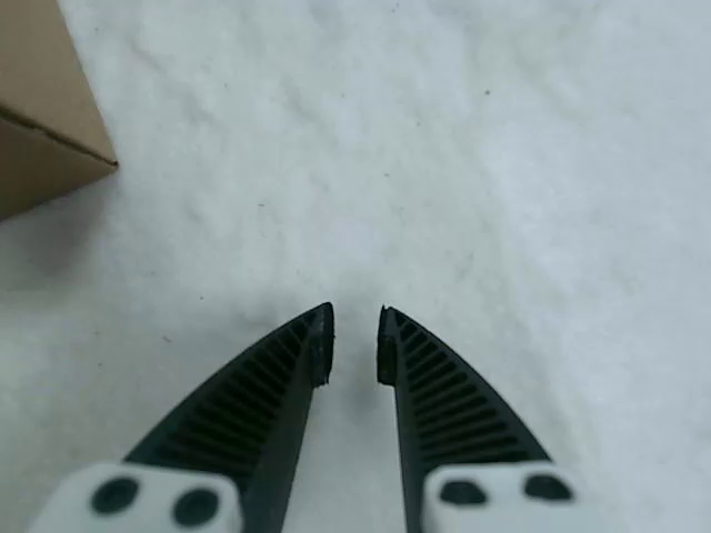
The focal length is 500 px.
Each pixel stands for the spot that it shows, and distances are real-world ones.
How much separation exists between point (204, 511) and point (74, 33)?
163 millimetres

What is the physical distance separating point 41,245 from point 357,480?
0.12m

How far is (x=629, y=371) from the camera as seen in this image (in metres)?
0.15

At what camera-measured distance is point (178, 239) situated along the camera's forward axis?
0.515ft

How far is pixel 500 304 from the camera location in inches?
5.87

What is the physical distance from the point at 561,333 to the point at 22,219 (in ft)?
0.56

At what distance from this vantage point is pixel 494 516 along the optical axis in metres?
0.07

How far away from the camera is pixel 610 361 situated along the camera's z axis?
14.7cm

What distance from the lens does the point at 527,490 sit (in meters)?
0.07

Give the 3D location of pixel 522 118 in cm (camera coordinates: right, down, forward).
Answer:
(4.8, -4.6, 15.4)

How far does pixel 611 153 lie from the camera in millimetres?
152

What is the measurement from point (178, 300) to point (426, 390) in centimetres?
9.0

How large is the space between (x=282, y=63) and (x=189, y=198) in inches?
2.04

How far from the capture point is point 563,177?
0.498ft

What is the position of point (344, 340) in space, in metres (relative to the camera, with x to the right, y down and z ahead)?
(-0.006, 0.022, 0.151)

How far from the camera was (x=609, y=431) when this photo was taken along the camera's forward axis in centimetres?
14.5

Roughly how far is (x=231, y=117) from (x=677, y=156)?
13.7 cm

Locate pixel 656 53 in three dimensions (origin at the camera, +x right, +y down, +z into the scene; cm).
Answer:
(8.9, -6.5, 15.3)
